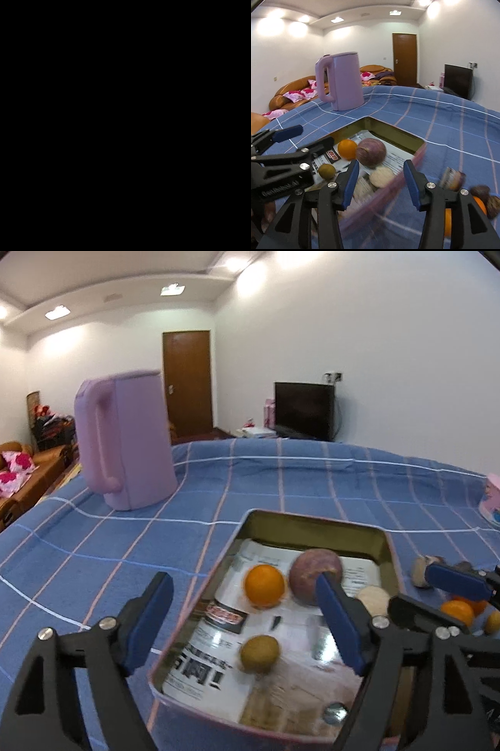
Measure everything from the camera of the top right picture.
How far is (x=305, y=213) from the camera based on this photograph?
0.051 meters

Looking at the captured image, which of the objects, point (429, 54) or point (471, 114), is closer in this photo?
point (471, 114)

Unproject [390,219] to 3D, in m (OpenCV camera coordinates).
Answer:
(0.017, 0.118, 0.111)

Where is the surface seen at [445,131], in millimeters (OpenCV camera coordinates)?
(180, 15, 264)

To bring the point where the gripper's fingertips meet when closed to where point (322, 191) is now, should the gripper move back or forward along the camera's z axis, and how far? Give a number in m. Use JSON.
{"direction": "back", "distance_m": 0.061}

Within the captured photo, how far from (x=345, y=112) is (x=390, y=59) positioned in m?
4.065

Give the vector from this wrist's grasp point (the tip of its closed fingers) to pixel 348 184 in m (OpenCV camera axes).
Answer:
(-0.028, 0.001, -0.047)

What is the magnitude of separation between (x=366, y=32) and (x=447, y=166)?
15.057ft

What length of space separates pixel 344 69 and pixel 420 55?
4110mm

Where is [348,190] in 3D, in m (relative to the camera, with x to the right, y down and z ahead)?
(-0.021, 0.048, 0.076)

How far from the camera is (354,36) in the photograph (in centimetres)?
333.0

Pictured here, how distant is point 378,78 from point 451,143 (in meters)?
3.347

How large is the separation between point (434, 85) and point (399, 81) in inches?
67.55

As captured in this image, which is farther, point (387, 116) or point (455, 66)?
point (455, 66)

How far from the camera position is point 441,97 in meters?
0.336

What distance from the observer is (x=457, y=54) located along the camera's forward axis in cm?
133.9

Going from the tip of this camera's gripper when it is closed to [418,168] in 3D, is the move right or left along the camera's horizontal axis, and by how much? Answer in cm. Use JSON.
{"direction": "right", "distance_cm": 6.2}

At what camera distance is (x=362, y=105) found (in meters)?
0.457

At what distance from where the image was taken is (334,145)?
22.9 centimetres

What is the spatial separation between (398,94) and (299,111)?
0.390m

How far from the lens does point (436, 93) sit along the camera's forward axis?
0.354m

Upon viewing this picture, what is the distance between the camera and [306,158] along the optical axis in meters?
0.092

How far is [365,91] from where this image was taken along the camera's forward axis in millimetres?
512

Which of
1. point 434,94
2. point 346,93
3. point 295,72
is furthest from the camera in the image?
point 295,72

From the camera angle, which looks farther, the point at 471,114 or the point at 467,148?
the point at 471,114

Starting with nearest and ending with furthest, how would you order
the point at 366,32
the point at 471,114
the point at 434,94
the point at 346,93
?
1. the point at 471,114
2. the point at 434,94
3. the point at 346,93
4. the point at 366,32

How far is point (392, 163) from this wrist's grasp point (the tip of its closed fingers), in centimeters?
7.4
